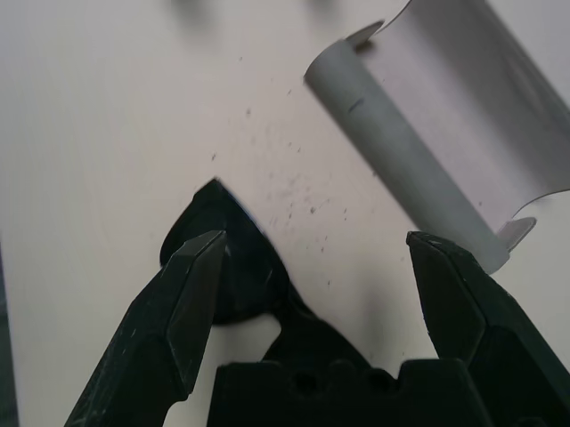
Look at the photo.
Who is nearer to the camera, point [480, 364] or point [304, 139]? point [480, 364]
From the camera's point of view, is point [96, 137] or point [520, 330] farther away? point [96, 137]
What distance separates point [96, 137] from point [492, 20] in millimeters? 209 mm
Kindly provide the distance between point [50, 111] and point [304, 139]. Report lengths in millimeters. 125 mm
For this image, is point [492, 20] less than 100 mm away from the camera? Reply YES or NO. NO
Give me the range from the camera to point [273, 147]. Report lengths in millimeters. 189 mm
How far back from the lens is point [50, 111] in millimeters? 162 mm
